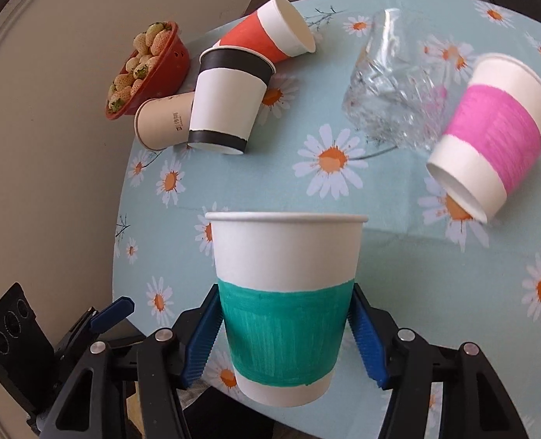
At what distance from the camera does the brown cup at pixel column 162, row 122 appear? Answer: Around 0.226 meters.
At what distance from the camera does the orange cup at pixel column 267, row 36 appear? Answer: Around 0.170 meters.
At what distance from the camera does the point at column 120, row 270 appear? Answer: Around 0.346 meters.
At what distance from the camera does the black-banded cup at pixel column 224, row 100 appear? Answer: Around 0.182 meters.
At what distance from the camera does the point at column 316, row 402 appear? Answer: Around 0.161 meters.
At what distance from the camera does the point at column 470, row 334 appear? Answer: Around 0.110 meters.
